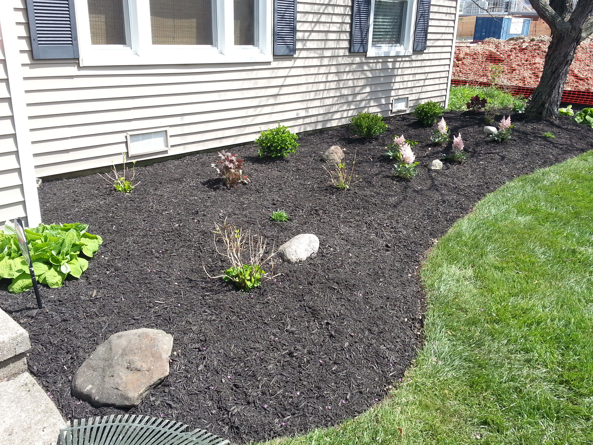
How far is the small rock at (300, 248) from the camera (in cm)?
363.3
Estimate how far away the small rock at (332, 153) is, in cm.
597.7
